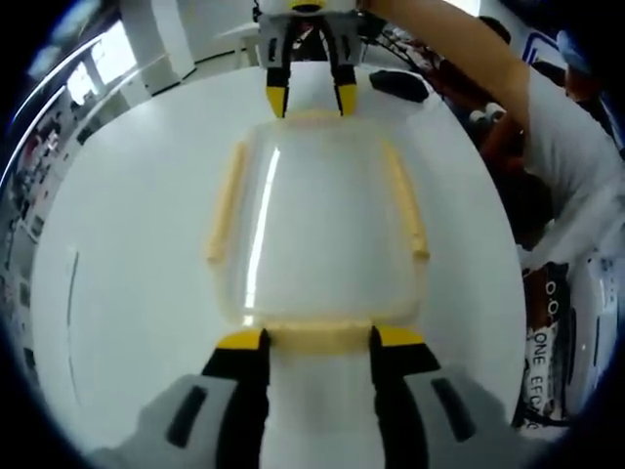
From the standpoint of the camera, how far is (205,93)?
281 millimetres

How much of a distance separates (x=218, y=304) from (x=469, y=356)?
19.1 cm

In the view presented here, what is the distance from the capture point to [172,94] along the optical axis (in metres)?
0.319

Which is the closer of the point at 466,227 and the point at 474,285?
the point at 474,285

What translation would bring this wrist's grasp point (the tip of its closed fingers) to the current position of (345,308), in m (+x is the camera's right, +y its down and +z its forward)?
(0.021, -0.003, 0.000)

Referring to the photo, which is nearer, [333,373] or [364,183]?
[333,373]

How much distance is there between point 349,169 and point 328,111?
102 millimetres

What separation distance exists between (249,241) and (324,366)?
10.1 centimetres

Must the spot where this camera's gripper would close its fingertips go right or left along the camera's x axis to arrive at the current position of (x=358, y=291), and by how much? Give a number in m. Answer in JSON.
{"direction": "right", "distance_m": 0.030}

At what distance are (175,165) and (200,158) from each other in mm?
38

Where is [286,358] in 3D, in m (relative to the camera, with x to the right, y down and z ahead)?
(-0.018, 0.077, 0.110)

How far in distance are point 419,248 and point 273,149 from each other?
6.28 inches

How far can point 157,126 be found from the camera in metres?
0.247

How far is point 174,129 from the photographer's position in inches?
9.06

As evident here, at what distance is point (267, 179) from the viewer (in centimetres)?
17.1

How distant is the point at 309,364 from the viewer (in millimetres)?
109

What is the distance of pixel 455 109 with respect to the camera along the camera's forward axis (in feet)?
1.989

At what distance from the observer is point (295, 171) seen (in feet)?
0.571

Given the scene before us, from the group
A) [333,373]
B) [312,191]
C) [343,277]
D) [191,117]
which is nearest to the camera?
[333,373]

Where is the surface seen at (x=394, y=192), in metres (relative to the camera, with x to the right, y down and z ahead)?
(0.065, -0.035, 0.162)

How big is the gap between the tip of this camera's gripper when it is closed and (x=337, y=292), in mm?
21

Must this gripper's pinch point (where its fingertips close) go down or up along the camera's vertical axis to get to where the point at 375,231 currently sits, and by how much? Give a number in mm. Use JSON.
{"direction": "up", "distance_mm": 53}

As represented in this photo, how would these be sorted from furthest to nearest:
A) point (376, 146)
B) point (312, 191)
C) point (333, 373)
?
point (376, 146) → point (312, 191) → point (333, 373)

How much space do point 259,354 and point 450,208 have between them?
0.599ft

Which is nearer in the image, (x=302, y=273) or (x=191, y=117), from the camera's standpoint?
(x=302, y=273)

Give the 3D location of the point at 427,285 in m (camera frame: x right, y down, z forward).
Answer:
(0.079, 0.037, 0.128)

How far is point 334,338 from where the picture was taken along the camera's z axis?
0.110 metres
